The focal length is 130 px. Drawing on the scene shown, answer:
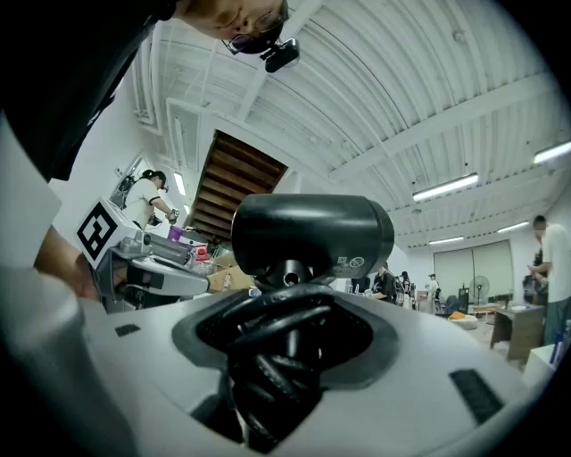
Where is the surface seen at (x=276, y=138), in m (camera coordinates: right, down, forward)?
(-0.141, -1.222, 1.701)

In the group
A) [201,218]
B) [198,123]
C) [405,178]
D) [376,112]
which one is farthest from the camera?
[201,218]

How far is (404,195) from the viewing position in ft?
7.477

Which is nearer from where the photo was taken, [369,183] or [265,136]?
[265,136]

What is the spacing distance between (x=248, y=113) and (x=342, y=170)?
1.683 m

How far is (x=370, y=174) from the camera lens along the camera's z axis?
81.72 inches

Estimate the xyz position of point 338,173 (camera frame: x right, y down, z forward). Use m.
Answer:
(0.905, -0.895, 2.150)

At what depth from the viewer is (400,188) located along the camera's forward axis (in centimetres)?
214.5

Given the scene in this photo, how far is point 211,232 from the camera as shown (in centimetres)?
299.4

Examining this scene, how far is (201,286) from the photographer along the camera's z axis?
162 millimetres

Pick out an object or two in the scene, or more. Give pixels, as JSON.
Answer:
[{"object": "coiled cord", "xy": [268, 357]}]

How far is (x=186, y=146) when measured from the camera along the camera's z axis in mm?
1868

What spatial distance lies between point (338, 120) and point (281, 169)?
1193 mm

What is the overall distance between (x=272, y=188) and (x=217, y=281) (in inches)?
73.86

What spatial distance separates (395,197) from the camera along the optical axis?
242.0 cm

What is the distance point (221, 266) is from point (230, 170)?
171.2 cm

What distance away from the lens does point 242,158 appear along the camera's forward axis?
206.1 centimetres

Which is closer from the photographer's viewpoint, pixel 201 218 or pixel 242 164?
pixel 242 164
